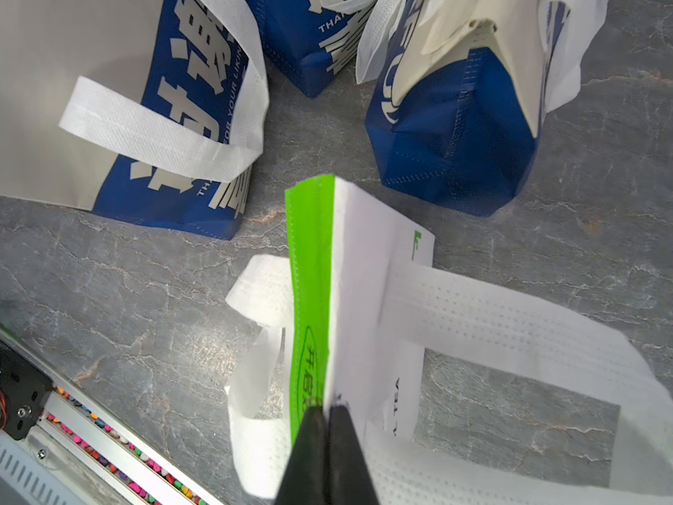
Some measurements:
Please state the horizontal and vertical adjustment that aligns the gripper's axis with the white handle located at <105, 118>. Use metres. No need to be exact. left: 0.11 m; up: 0.06 m
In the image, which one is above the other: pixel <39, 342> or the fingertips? pixel <39, 342>
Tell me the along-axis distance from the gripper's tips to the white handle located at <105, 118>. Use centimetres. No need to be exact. 11 cm
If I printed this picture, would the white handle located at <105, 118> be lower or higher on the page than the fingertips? higher
